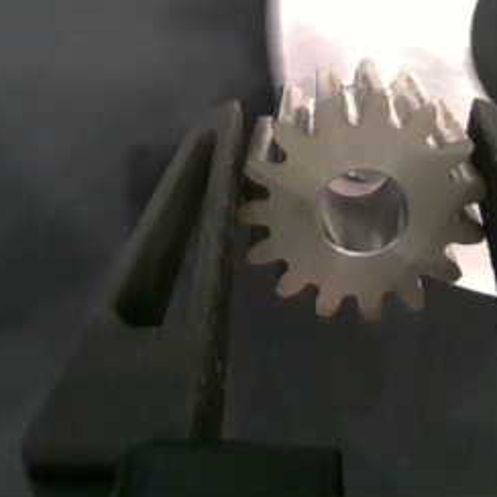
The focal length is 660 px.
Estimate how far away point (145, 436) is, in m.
0.06
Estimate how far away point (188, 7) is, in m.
0.16
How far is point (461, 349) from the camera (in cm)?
18.2
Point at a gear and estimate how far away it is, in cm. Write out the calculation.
Location: (357, 159)
Opposite edges: (250, 178), (479, 199)
Apparent span = √((479 − 250)² + (199 − 178)²) = 230 px
True span ≈ 3.8 cm
Distance from the camera = focal length × true span ÷ apparent span = 660 × 3.8 ÷ 230 = 10.9 cm
